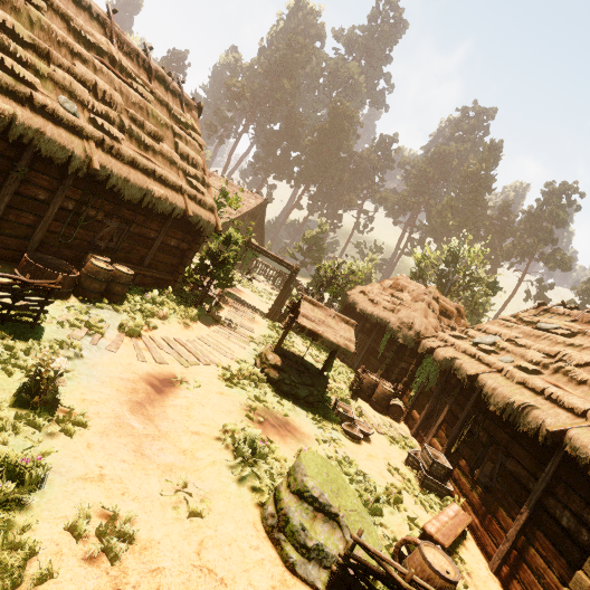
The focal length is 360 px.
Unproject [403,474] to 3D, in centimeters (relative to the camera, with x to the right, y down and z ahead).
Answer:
(311, 505, 1024)

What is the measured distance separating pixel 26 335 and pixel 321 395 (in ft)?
26.1

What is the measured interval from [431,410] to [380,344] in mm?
5607

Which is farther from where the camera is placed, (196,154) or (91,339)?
(196,154)

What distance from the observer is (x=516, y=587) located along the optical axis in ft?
24.0

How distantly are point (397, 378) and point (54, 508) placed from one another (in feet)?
52.3

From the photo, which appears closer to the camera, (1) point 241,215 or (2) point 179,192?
(2) point 179,192

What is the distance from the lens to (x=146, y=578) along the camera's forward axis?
14.1ft

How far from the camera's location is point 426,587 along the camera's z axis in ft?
16.0

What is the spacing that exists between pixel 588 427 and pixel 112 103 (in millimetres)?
15245

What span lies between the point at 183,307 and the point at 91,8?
1024 centimetres

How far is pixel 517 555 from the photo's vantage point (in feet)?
25.0

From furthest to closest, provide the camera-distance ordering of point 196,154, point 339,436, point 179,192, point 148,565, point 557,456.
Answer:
point 196,154 → point 179,192 → point 339,436 → point 557,456 → point 148,565

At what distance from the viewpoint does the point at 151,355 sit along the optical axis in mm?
9387

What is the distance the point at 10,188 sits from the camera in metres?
9.03

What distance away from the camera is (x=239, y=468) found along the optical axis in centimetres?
660

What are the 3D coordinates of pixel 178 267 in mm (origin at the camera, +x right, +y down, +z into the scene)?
(-4951, -1216, 15555)

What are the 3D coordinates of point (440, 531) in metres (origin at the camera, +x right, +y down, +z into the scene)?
(2.94, 4.71, 7.24)

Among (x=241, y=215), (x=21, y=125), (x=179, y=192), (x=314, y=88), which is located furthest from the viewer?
(x=314, y=88)

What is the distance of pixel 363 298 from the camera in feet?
70.4

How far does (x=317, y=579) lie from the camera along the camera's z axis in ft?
17.1

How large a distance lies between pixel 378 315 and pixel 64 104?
15.9m

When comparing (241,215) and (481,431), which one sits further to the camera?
(241,215)
